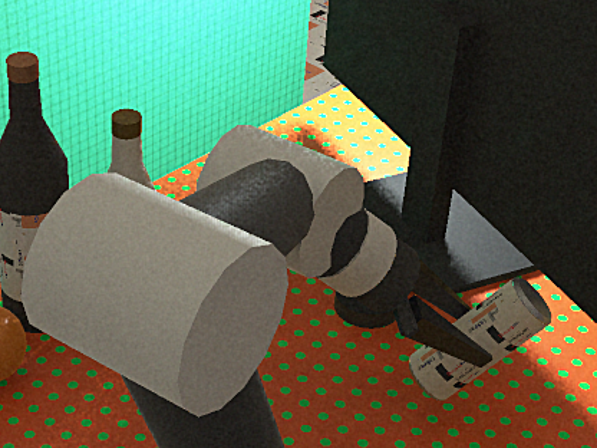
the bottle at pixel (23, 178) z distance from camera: 4.1 ft
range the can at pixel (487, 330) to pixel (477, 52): 1.0 ft
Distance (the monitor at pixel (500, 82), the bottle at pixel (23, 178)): 1.6 ft
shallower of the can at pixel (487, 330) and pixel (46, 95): the can at pixel (487, 330)
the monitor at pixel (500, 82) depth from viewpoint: 4.4 ft
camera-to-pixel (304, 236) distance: 3.4 ft
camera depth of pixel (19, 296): 4.3 ft
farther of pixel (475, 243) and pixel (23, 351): pixel (475, 243)
